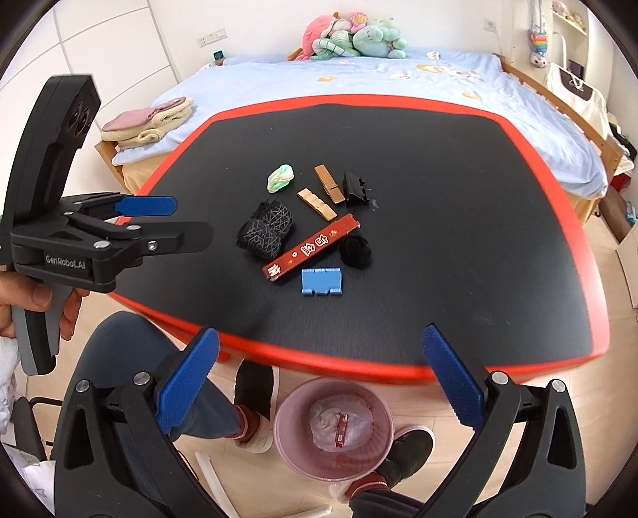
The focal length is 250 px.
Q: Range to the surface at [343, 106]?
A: 40.8 cm
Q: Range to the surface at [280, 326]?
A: 19.1 cm
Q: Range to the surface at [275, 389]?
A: 57.2 cm
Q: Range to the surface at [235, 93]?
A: 80.0 cm
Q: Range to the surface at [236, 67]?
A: 101.7 cm
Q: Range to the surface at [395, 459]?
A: 39.0 cm
